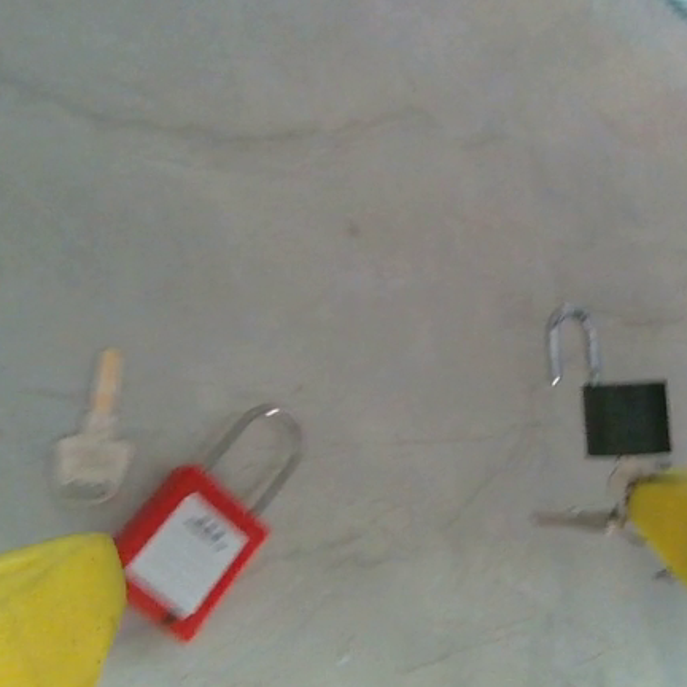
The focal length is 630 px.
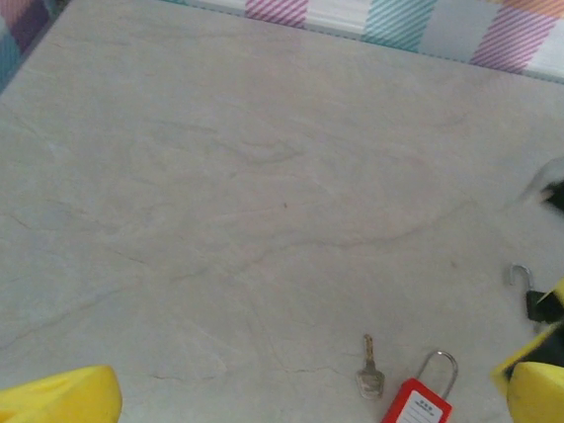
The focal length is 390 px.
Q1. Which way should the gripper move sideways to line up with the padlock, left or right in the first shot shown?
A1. left

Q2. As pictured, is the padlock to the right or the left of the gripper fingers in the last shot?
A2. right

